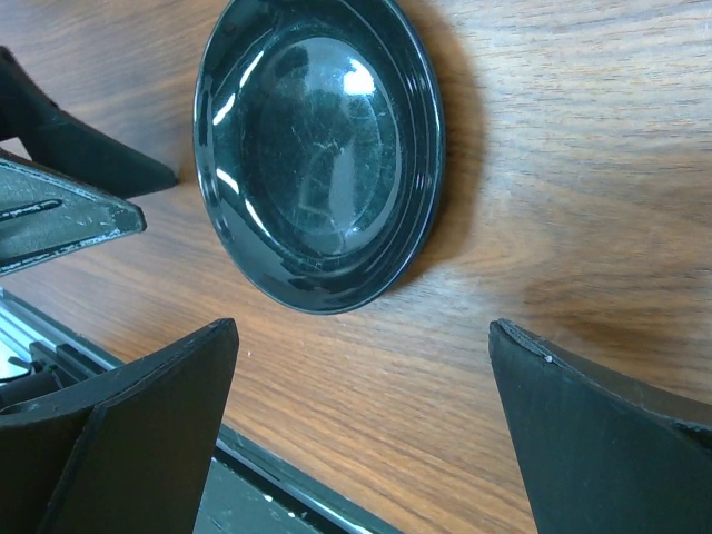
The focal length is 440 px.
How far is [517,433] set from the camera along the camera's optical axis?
12.2 centimetres

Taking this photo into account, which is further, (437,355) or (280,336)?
(280,336)

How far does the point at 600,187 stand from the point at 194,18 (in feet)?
0.758

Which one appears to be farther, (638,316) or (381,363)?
(381,363)

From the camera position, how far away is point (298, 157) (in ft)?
0.699

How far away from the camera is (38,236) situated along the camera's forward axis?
0.199 m

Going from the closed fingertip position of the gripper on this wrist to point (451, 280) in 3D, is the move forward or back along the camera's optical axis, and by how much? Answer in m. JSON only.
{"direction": "forward", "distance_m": 0.034}

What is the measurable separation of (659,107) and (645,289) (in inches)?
2.21

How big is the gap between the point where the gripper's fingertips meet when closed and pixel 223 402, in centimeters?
5.0

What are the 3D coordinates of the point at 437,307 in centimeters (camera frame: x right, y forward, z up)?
(3.2, 19.0, -1.5)

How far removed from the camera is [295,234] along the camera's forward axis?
22.4 cm

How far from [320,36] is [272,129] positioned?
5.2 cm

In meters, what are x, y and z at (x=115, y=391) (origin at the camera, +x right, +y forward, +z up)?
(-0.048, 0.084, -0.023)

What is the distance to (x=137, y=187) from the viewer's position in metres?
0.283

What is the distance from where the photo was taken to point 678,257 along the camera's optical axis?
0.439 ft

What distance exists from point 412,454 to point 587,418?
0.151 metres

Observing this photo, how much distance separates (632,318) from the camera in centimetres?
14.5

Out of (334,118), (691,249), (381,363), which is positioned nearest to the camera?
(691,249)

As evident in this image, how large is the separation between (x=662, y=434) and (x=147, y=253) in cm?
35.0

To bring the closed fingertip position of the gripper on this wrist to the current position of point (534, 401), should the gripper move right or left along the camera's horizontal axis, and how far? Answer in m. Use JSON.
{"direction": "right", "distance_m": 0.044}

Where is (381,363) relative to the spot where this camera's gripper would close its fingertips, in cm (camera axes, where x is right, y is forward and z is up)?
(0.9, 6.8, -2.6)

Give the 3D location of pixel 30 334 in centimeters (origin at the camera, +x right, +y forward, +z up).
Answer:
(-45.3, 58.5, -8.2)

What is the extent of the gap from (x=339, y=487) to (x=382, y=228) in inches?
6.57

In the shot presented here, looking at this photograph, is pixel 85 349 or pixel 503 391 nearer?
pixel 503 391

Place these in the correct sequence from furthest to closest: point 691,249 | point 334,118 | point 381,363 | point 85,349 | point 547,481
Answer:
1. point 85,349
2. point 381,363
3. point 334,118
4. point 691,249
5. point 547,481

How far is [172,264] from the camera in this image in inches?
12.54

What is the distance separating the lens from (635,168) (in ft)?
0.443
